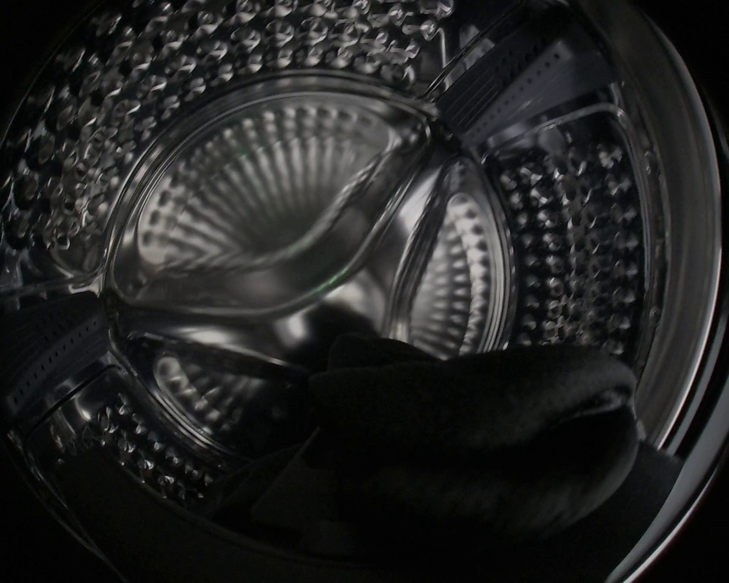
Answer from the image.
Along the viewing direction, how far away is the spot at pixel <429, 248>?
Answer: 18.4 cm
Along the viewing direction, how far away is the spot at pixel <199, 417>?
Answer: 15.9 cm
